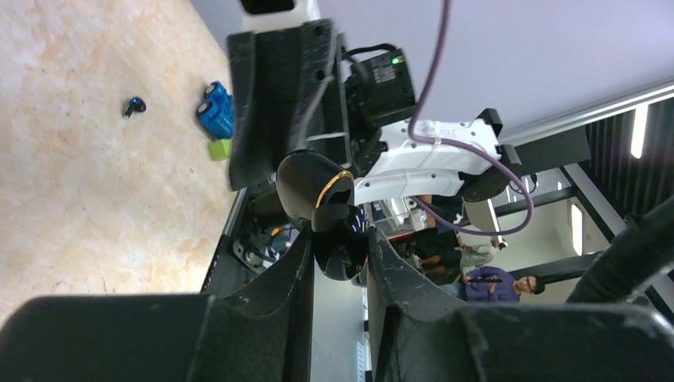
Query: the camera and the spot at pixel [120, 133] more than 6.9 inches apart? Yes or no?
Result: Yes.
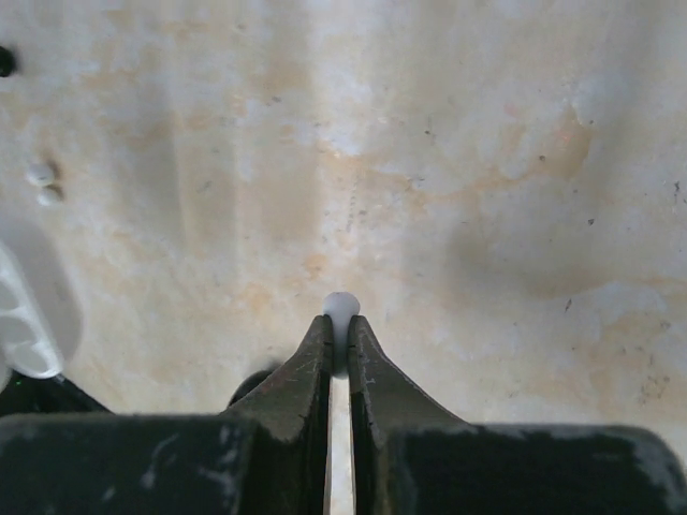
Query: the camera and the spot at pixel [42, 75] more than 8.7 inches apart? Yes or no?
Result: Yes.
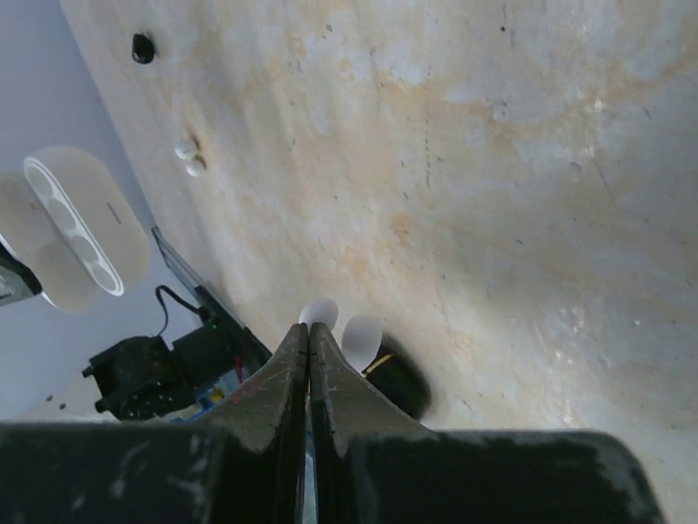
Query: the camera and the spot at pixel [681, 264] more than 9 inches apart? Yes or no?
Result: No.
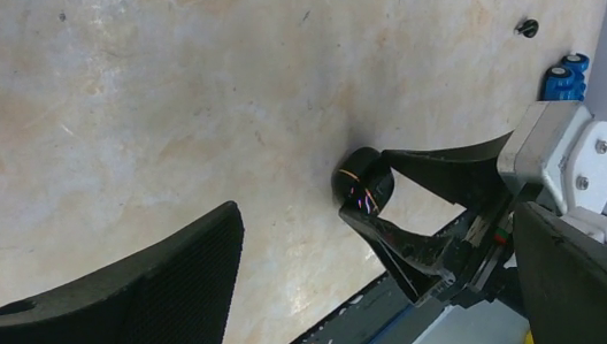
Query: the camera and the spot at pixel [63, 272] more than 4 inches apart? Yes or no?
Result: Yes.
